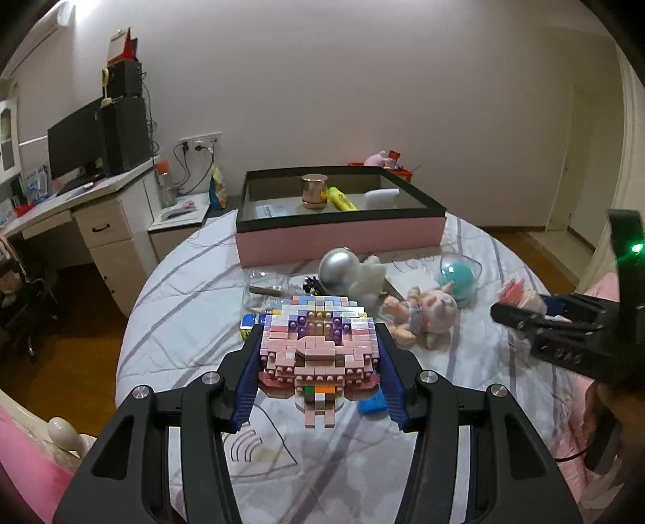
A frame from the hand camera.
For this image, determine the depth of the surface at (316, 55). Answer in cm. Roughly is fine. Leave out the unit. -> 98
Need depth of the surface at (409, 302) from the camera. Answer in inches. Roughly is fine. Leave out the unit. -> 8
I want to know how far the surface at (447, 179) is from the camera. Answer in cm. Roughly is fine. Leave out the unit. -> 158
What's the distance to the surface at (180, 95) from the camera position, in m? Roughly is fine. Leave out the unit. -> 0.94
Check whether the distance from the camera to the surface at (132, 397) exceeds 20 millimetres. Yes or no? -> Yes
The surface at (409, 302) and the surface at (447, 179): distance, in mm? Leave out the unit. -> 1743
